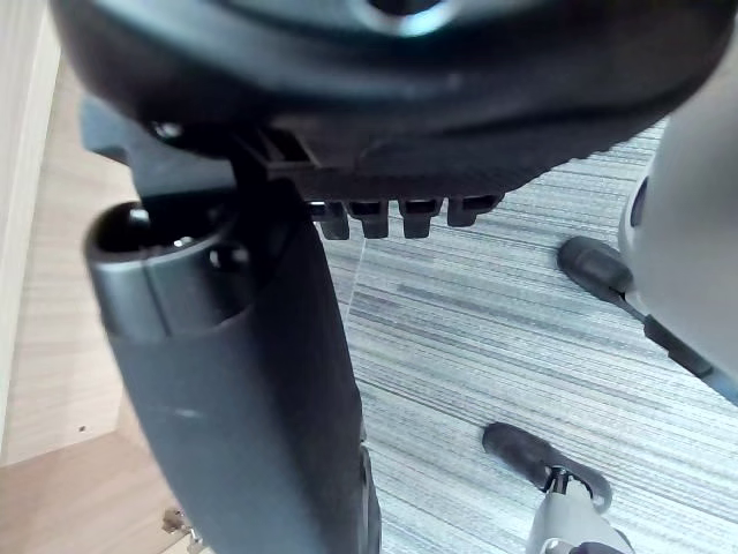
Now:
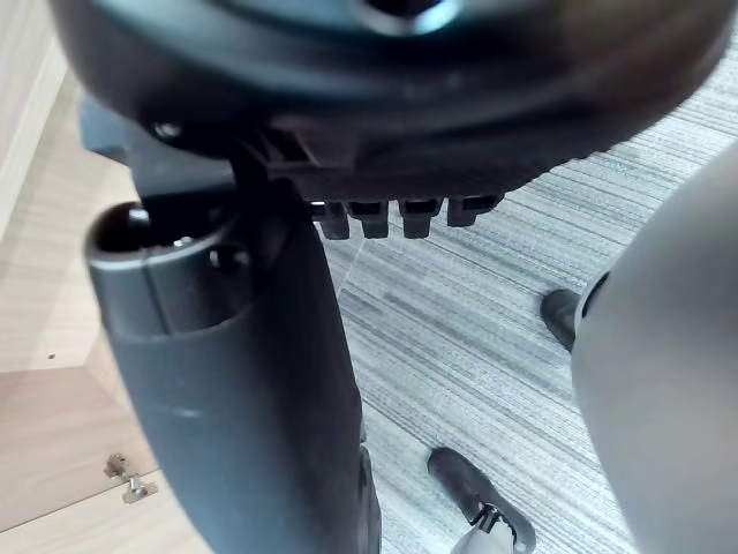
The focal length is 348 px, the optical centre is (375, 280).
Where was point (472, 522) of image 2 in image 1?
[543, 488]
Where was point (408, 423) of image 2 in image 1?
[453, 407]
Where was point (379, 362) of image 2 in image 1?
[409, 355]
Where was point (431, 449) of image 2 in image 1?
[483, 428]
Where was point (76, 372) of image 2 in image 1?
[110, 438]
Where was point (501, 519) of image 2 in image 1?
[572, 478]
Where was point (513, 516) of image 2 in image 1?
[583, 473]
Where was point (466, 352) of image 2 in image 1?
[494, 323]
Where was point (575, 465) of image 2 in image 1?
[631, 408]
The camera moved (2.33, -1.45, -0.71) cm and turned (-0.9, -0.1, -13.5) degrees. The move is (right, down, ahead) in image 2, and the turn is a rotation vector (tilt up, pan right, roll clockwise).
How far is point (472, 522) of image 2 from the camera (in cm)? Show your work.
In image 1: (543, 488)
Lens distortion: small
Without the rotation = (543, 488) rotated by (0.9, 0.1, 13.5) degrees = (490, 514)
Shift in x = 490 - 472 = 18 px
Pixels from centre = 490 - 375 = 115 px
Depth = (focal length * move right - pixels from centre * move ahead) / shift = (348 * 2.33 - 115 * (-0.71)) / 18 = (810.84 - (-81.65)) / 18 = 892.49 / 18 = 49.6 cm
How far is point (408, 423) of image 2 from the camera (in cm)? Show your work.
In image 1: (453, 407)
Lens distortion: small
Without the rotation = (453, 407) rotated by (0.9, 0.1, 13.5) degrees = (422, 416)
Shift in x = 422 - 408 = 14 px
Pixels from centre = 422 - 375 = 47 px
Depth = (focal length * move right - pixels from centre * move ahead) / shift = (348 * 2.33 - 47 * (-0.71)) / 14 = (810.84 - (-33.37)) / 14 = 844.21 / 14 = 60.3 cm
